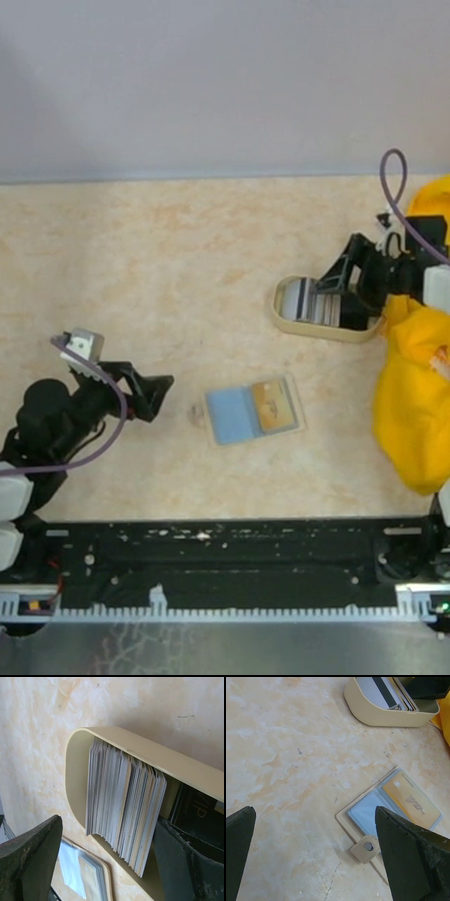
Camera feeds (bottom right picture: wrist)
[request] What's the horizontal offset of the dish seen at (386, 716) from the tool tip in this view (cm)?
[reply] right: 12.1
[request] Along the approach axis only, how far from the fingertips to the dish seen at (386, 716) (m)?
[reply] 0.231
